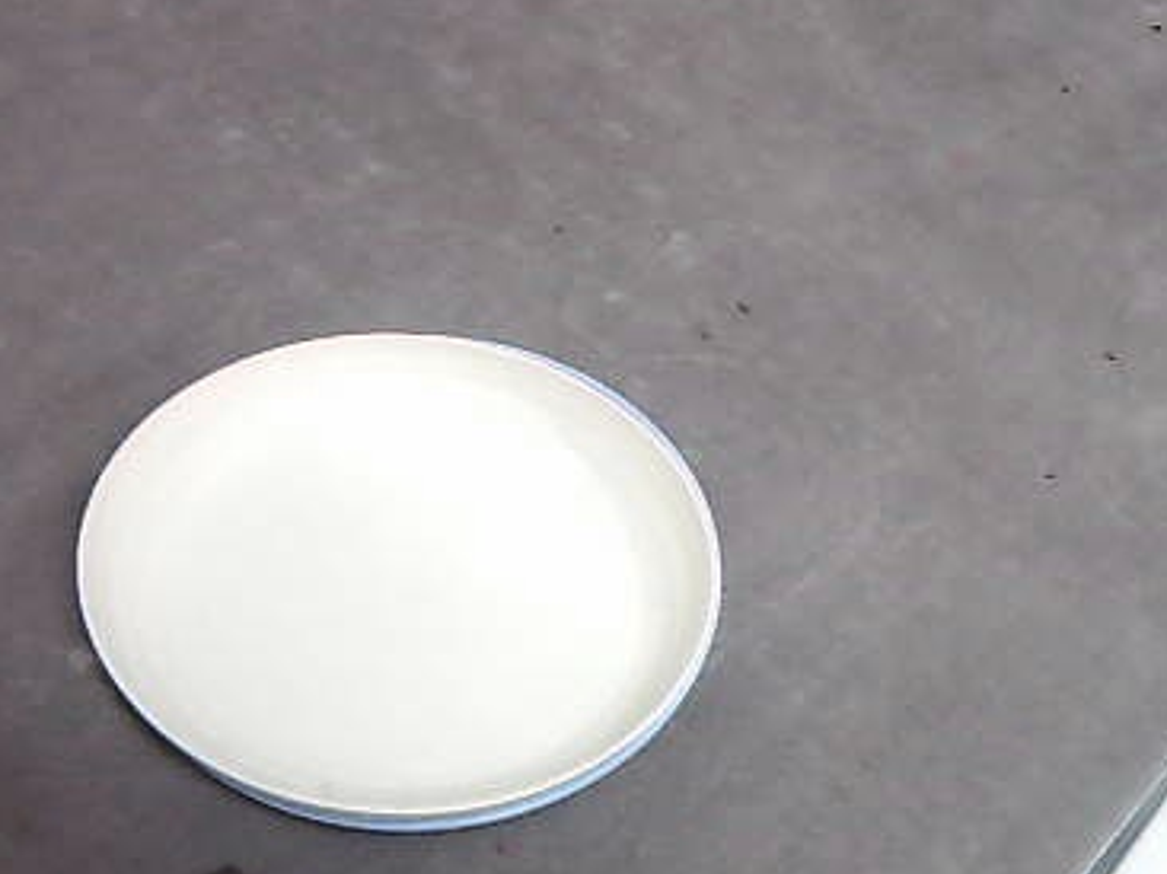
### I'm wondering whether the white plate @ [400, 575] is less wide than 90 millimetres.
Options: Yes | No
No

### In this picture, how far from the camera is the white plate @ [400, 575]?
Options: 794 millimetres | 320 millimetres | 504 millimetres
504 millimetres

